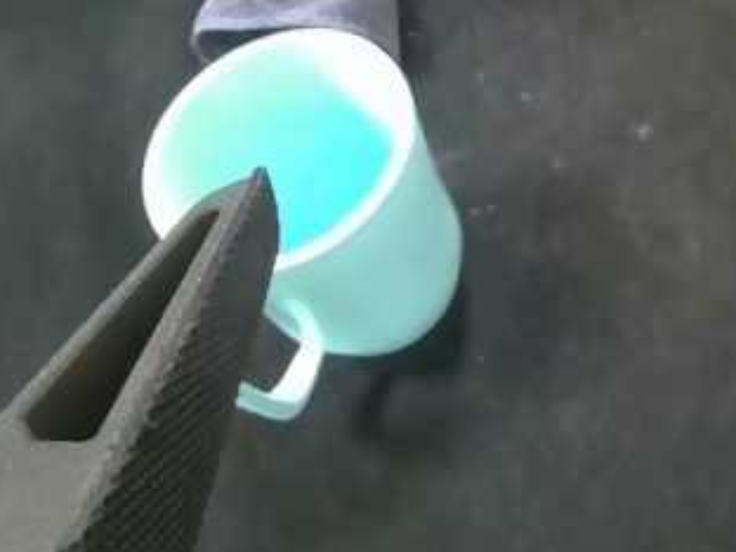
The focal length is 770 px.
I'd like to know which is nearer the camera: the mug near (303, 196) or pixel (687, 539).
pixel (687, 539)
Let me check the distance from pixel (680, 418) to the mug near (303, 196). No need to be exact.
about 15 cm
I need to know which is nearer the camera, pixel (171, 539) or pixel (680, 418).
pixel (171, 539)
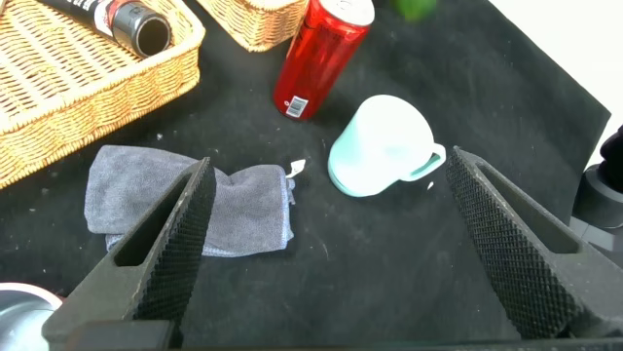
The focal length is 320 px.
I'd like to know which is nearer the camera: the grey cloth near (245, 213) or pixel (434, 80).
the grey cloth near (245, 213)
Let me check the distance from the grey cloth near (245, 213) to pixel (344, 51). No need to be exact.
about 16 cm
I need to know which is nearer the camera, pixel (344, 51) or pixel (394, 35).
pixel (344, 51)
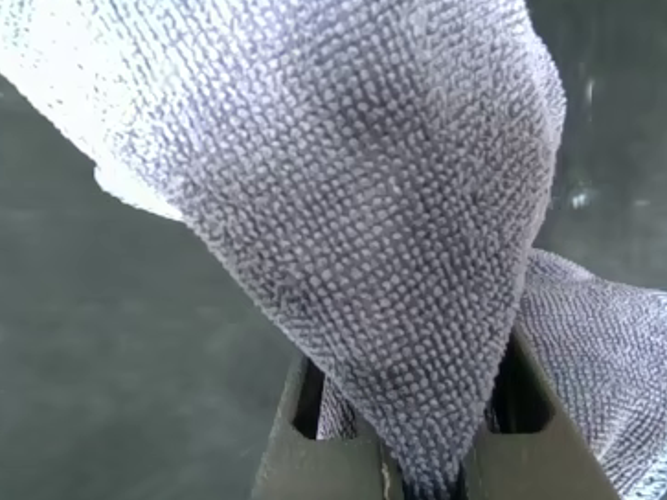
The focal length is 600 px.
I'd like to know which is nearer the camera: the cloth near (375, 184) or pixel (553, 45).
the cloth near (375, 184)
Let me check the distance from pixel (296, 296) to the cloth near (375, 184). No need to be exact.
about 2 cm
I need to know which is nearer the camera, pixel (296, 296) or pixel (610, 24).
pixel (296, 296)
